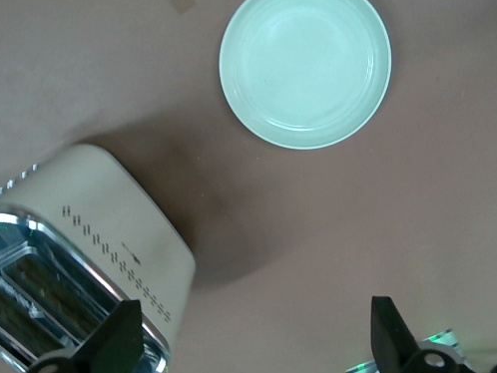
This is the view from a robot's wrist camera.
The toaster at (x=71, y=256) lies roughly 10 inches from the fingertips.
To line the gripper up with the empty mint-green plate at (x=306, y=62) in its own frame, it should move 1 inch to the right and 6 inches up.
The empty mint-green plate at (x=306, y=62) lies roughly 14 inches from the fingertips.
